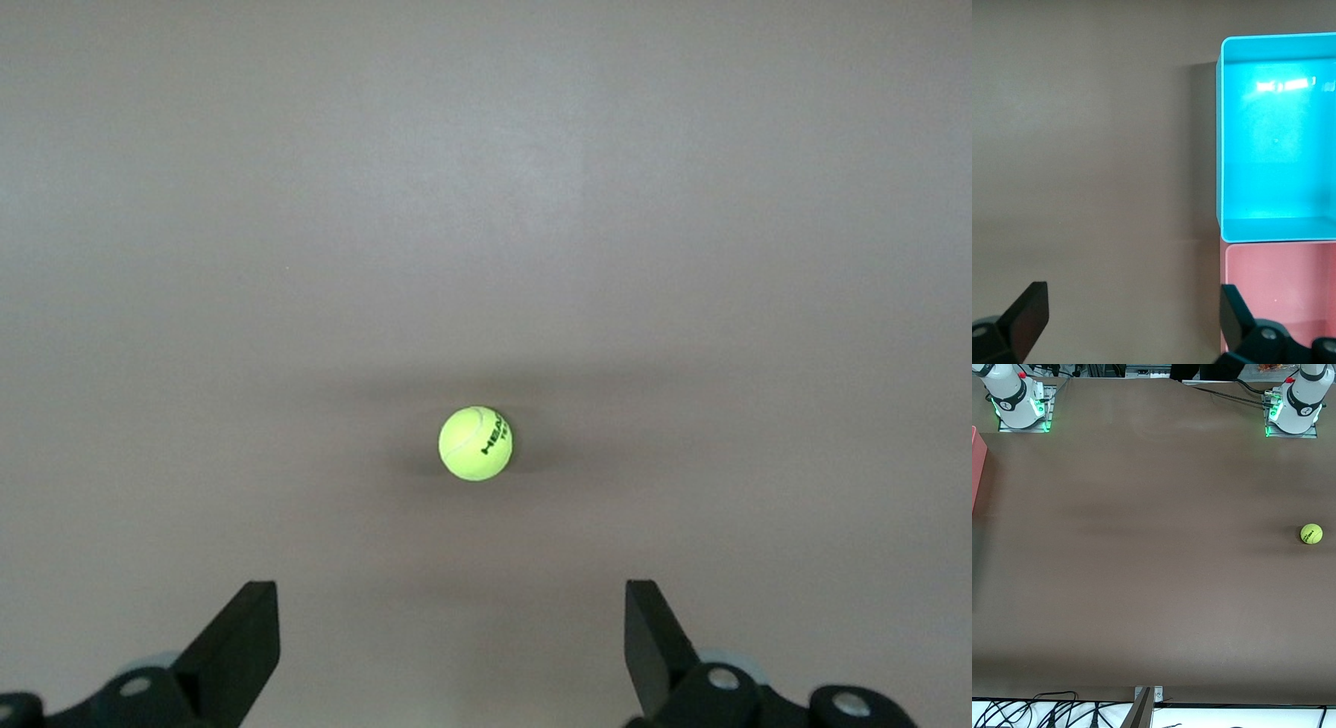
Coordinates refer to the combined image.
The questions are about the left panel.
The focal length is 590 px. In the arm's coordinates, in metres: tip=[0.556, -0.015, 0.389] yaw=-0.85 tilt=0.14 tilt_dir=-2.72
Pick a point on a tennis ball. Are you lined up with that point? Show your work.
Tennis ball: pixel (476, 444)
Where the gripper would land: (497, 344)
Error right in the image ≈ -0.015 m
Error up in the image ≈ -0.068 m
Image right, in the arm's axes = (cos(yaw), sin(yaw)) = (cos(-0.85), sin(-0.85)) = (0.660, -0.751)
Image up, in the arm's axes = (-sin(yaw), cos(yaw)) = (0.751, 0.660)
Move = error right * image right + error up * image up = -0.015 * (0.660, -0.751) + (-0.068) * (0.751, 0.660) = (-0.061, -0.034) m
Goal = tip + move = (0.556, -0.015) + (-0.061, -0.034) = (0.495, -0.049) m
Distance to move = sqrt((-0.061)^2 + (-0.034)^2) = 0.070 m
Lined up (within 0.02 m)? 0.070 >= 0.02, so no
